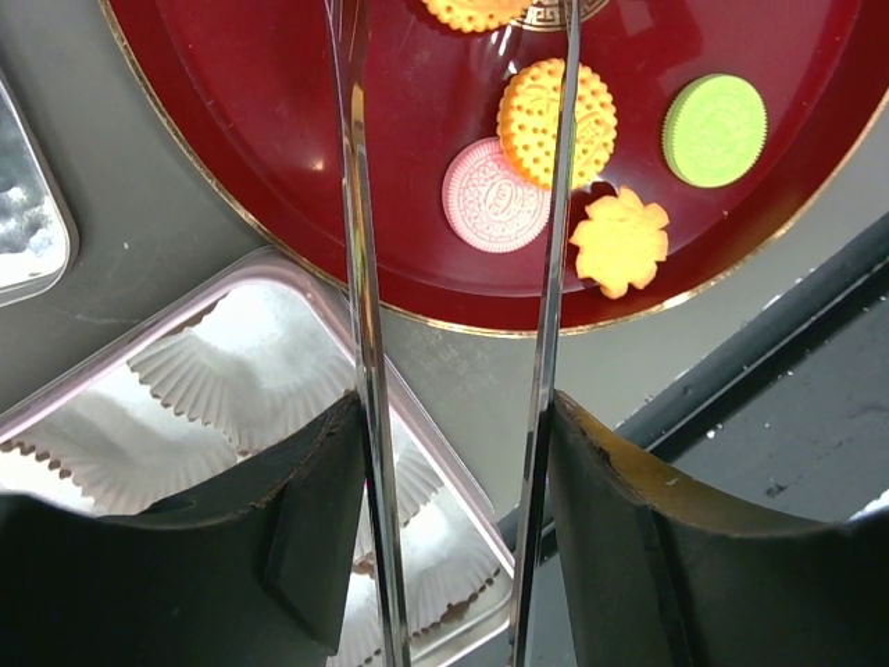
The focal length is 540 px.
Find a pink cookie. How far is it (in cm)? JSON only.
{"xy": [495, 209], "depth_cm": 21.8}
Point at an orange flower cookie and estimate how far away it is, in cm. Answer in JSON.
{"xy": [621, 242], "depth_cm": 22.5}
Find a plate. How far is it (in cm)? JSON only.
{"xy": [232, 72], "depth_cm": 19.2}
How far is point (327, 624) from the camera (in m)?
0.106
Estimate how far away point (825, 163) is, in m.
0.225
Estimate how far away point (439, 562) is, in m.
0.269
